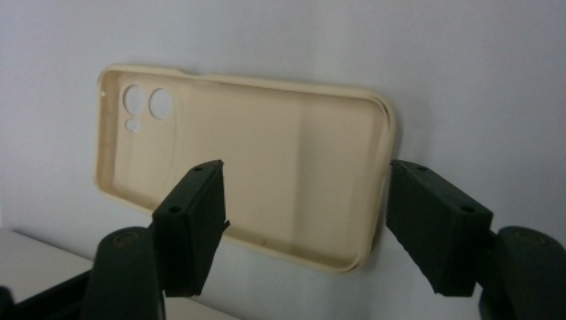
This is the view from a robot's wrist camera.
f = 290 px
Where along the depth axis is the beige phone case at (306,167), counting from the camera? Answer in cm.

13.4 centimetres.

